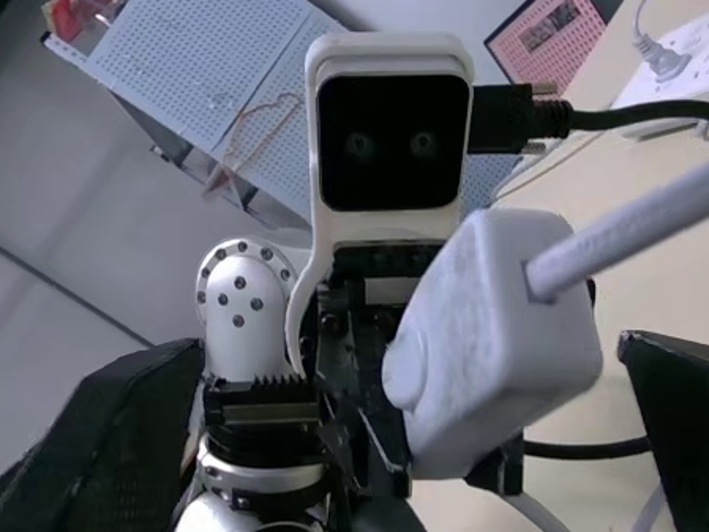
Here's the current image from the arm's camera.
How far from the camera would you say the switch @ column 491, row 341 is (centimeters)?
7.1 centimeters.
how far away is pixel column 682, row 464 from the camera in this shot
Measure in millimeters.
80 millimeters.
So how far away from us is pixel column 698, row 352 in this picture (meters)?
0.080 meters.
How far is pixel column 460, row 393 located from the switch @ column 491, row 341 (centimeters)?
1.0 centimeters.
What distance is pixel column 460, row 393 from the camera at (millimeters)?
78 millimeters.
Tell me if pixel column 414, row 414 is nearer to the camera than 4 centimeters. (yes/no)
No.
